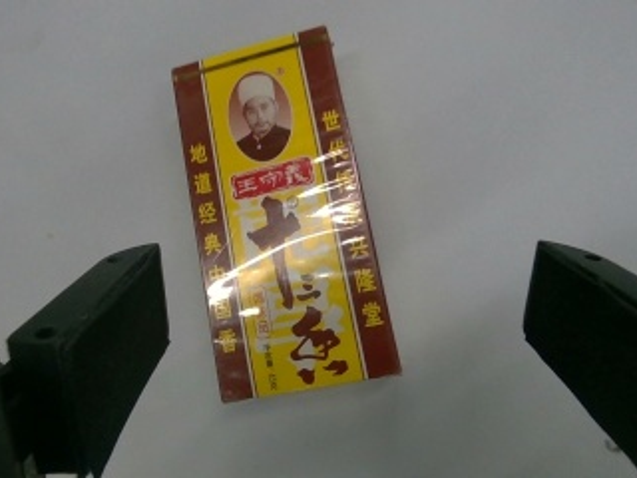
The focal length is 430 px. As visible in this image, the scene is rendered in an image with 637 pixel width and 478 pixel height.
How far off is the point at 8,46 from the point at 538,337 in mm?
244

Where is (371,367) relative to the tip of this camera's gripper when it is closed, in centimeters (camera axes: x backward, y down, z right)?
(-2.0, 3.2, 1.1)

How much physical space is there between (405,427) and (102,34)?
0.21m

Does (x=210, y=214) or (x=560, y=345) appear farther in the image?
(x=210, y=214)

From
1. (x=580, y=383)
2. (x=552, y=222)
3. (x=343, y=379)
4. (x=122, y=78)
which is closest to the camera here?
(x=580, y=383)

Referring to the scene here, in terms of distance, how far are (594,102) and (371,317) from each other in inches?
4.44

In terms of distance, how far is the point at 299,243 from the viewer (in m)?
0.14

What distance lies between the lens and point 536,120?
160mm

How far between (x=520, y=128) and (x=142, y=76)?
0.15m

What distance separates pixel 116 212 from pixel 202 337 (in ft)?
0.21

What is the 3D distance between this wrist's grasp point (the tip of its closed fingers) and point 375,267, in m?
0.03

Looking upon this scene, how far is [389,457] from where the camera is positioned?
153 mm

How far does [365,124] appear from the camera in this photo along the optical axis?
0.552ft

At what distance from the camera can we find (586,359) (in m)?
0.08

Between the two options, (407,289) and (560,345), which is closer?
(560,345)

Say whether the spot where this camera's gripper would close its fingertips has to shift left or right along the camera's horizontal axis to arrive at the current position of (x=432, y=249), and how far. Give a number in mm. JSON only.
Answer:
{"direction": "right", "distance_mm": 37}

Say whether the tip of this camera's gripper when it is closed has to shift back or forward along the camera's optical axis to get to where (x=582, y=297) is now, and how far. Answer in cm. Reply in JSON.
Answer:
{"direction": "back", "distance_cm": 3.3}

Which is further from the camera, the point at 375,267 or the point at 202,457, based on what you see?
the point at 202,457

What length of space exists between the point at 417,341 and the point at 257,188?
0.257ft

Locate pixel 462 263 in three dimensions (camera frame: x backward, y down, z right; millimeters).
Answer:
(-157, 9, 52)

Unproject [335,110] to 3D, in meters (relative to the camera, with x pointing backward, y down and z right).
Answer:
(-0.146, -0.043, 0.006)

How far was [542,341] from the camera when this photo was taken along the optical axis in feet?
0.30

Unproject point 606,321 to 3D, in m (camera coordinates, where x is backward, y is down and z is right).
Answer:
(-0.075, 0.014, 0.049)

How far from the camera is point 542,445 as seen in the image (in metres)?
0.15

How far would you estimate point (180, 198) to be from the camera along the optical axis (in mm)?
175

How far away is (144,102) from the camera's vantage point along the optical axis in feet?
0.60

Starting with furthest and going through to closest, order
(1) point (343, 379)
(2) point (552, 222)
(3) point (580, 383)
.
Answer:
(2) point (552, 222) > (1) point (343, 379) > (3) point (580, 383)
